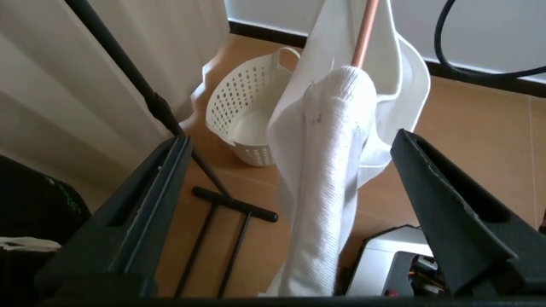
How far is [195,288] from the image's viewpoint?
1.05 m

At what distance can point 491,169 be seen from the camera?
1145 mm

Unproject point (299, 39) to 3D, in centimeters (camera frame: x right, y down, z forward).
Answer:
(13.7, -58.2, 141.1)

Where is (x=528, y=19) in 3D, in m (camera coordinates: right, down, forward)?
(0.949, -0.496, 1.020)

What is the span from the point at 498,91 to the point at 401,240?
956 millimetres

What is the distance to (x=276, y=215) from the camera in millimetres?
1135

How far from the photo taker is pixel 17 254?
0.29 m

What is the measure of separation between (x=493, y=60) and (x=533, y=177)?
20.66 inches

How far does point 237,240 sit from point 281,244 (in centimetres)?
17.6

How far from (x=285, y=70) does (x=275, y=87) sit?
11.1 cm

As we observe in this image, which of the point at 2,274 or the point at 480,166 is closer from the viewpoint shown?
the point at 2,274

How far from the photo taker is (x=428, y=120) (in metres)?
1.27

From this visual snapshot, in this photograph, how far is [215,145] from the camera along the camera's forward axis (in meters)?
1.29

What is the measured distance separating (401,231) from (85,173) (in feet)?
3.35

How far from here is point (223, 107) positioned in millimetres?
1144

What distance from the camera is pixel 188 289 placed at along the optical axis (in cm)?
105.2

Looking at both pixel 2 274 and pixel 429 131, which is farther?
pixel 429 131

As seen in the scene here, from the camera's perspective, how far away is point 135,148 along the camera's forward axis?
101.0 centimetres

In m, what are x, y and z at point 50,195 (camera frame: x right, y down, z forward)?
(-0.388, 0.075, 0.475)

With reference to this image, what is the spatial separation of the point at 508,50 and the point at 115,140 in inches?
61.97
